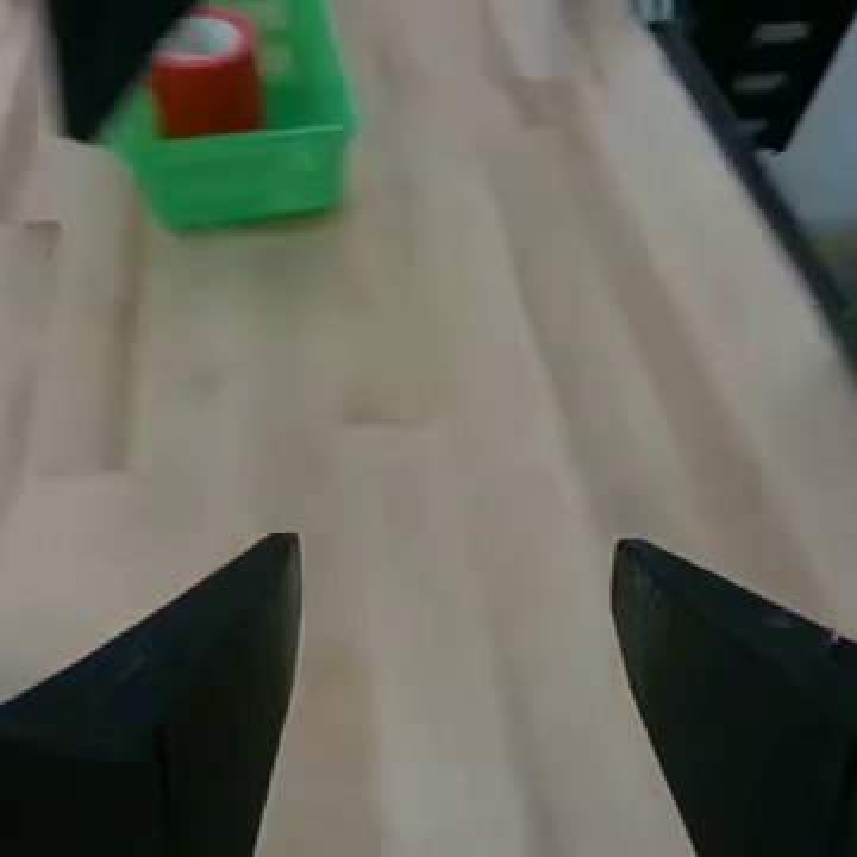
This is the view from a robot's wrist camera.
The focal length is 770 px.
**Question:** The red tape roll at x=208, y=74 left of the gripper? True or false?
**Answer:** true

**Question:** With 7 inches more along my pointing direction, would I still be short of the red tape roll at x=208, y=74? True or false?
**Answer:** true

**Question:** Determine the vertical component, in the gripper camera image, of the red tape roll at x=208, y=74's offset from the gripper's pointing line.
**Answer:** 3.7 inches up

